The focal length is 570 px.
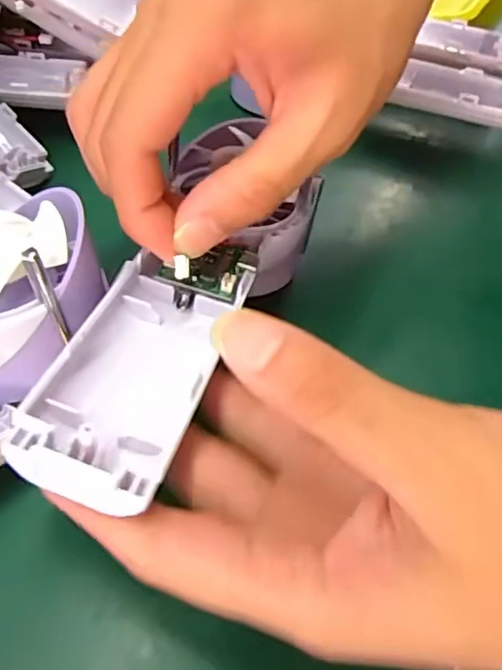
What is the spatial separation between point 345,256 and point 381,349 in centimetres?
10.7

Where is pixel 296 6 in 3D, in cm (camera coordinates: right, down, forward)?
(1.3, -9.3, 15.9)

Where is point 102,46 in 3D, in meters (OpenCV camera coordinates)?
(-0.082, -0.160, 0.304)

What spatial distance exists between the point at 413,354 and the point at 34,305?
0.502ft

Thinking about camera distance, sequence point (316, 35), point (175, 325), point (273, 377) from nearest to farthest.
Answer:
point (273, 377) < point (316, 35) < point (175, 325)

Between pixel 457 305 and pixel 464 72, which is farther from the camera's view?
pixel 464 72

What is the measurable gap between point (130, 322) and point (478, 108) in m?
0.235

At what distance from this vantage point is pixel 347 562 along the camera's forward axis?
0.131m

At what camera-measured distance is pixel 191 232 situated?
7.08 inches

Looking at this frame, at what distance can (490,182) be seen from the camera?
35.8 centimetres

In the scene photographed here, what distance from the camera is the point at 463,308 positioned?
0.851 ft

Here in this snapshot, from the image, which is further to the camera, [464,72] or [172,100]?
[464,72]

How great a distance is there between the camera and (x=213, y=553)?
141mm

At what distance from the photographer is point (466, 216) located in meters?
0.350

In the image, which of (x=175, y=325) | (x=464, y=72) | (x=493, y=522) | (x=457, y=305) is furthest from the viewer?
(x=464, y=72)

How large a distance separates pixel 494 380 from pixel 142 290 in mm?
147

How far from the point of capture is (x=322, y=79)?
168 millimetres

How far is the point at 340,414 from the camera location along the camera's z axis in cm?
13.2

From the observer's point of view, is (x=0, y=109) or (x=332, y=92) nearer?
(x=332, y=92)

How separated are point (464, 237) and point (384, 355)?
0.143 meters

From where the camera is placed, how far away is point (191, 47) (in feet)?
0.490

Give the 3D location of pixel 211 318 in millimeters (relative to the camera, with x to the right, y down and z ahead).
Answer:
(-14, -6, 202)
